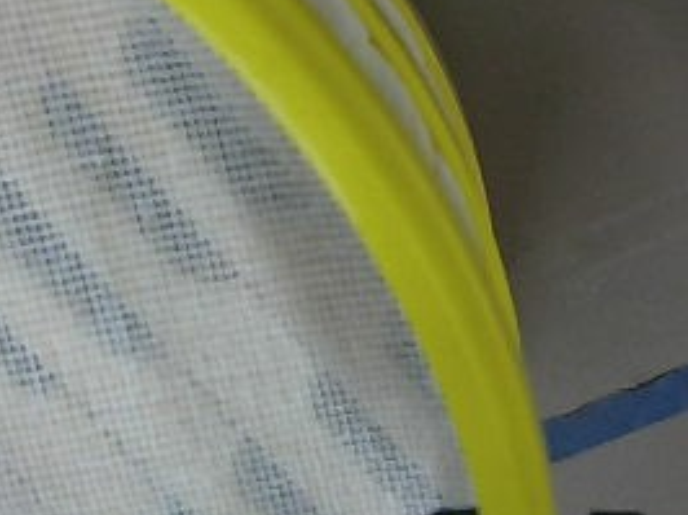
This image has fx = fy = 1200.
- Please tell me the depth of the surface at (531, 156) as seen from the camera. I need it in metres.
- 0.235 m.
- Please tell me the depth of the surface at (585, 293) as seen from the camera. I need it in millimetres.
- 244 mm.
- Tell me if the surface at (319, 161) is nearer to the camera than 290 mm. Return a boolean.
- True
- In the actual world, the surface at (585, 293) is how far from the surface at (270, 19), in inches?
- 5.6 in.
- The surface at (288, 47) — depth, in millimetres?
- 116 mm.
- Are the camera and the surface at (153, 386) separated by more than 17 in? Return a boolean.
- False
